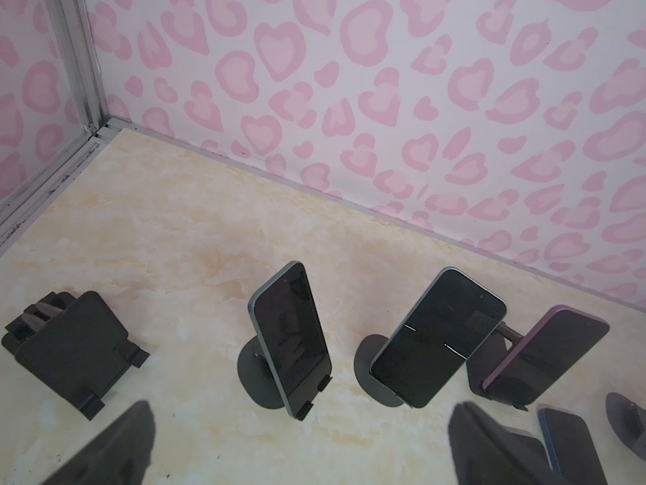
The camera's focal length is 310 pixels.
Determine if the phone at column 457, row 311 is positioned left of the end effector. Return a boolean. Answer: False
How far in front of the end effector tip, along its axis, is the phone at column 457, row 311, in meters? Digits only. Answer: 0.185
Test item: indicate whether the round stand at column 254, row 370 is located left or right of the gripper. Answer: left
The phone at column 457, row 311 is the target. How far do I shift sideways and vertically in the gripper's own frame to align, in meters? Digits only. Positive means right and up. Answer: [0.162, -0.109]
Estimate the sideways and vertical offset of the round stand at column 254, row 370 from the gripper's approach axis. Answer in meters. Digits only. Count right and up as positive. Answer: [-0.053, -0.199]
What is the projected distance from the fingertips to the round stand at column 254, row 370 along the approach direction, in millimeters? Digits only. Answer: 200
